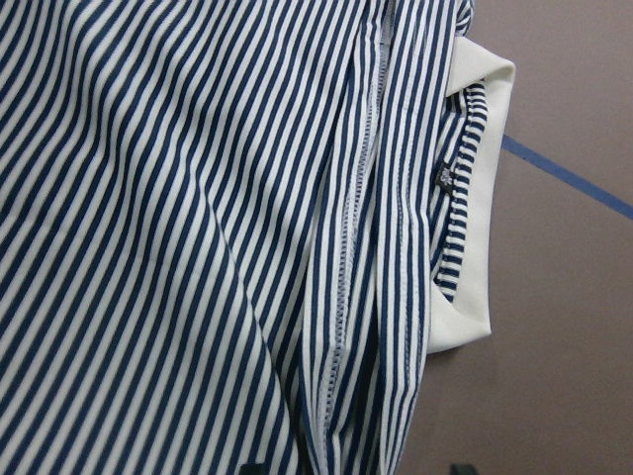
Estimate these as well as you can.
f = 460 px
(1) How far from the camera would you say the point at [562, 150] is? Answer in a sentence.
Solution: The point at [562, 150] appears at a camera distance of 29.5 centimeters.
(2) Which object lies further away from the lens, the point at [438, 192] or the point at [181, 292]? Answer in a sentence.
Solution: Depth comparison of the point at [438, 192] and the point at [181, 292]: the farther is the point at [438, 192].
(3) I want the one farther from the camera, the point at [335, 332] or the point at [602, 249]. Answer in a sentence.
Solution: Measured from the camera, the farther of the point at [335, 332] and the point at [602, 249] is the point at [602, 249].
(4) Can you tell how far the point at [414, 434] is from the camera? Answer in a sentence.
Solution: The point at [414, 434] has a depth from the camera of 20.8 centimeters.
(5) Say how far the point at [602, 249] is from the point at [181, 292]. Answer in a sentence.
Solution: A string stretched from the point at [602, 249] to the point at [181, 292] would measure 24.9 centimeters.
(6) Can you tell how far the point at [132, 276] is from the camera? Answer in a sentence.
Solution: The point at [132, 276] appears at a camera distance of 18.6 centimeters.
